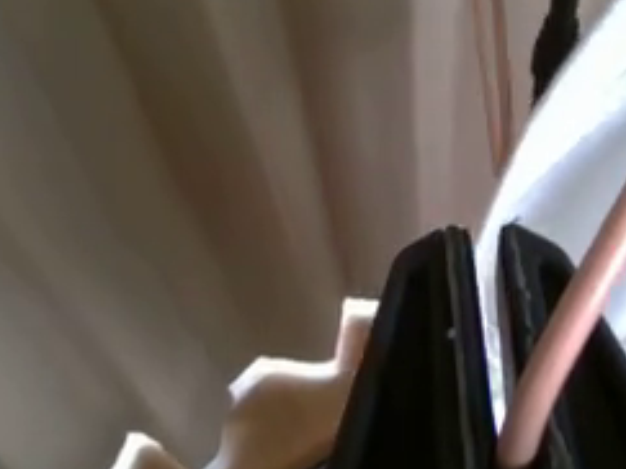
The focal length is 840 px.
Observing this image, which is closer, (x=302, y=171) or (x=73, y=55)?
(x=73, y=55)

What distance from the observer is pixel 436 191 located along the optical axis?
1138 mm

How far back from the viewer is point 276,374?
4.494 ft

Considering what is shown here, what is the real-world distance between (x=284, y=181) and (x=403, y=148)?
0.519ft

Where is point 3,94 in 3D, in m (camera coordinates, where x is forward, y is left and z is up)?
(0.689, 0.234, 0.107)

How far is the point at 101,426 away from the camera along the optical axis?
119.5 cm

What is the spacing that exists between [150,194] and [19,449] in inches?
17.39

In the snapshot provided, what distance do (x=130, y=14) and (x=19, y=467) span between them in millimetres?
687

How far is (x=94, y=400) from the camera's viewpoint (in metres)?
1.141

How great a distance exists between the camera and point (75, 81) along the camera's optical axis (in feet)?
2.378

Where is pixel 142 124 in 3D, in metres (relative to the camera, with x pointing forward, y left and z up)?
(0.808, 0.152, 0.099)

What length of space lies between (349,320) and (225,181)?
1.481 ft

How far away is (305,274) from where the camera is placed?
113.5 cm

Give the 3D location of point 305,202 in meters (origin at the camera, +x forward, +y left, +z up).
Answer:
(1.009, 0.005, 0.037)

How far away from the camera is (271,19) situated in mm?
766

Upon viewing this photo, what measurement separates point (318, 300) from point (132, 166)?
0.441 metres

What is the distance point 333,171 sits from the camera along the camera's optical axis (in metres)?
0.993

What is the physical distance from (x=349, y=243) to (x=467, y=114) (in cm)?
23.6

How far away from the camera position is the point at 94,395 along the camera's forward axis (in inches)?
44.56
